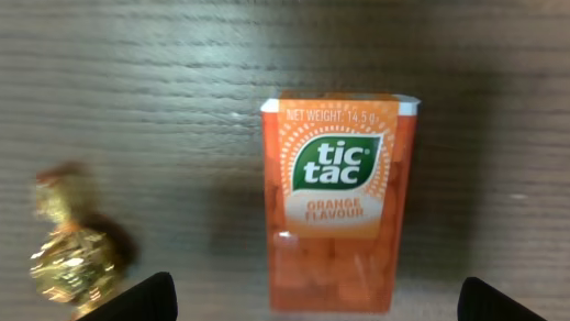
Is the gold-wrapped candy at (70, 256) neither left of the centre nor in the exact middle of the photo?
Answer:
No.
Pushed sideways the long way to the frame's border, which border does the gold-wrapped candy at (70, 256) hit, left or right?
Answer:
Right.
